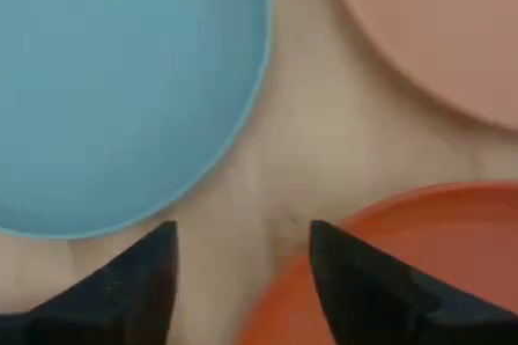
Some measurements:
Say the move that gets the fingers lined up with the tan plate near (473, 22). About 9.8 cm right and 5.9 cm up.
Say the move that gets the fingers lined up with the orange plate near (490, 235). About 10.2 cm right and 2.2 cm down.
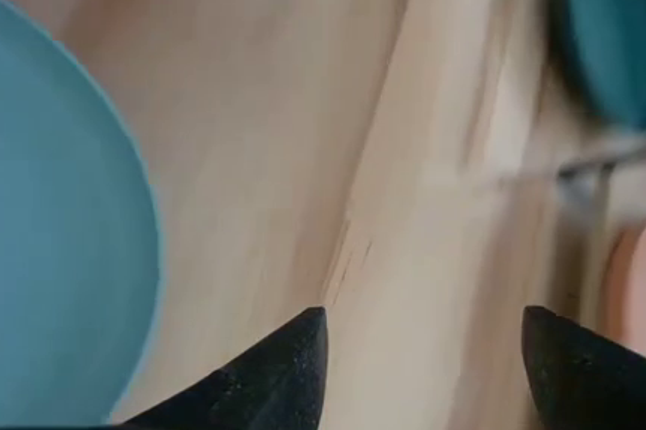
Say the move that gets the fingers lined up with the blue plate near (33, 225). About 13.1 cm left and 0.3 cm up.
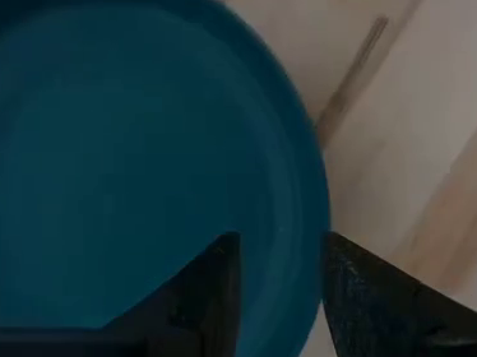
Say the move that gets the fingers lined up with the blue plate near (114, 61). About 6.6 cm left and 4.4 cm up.
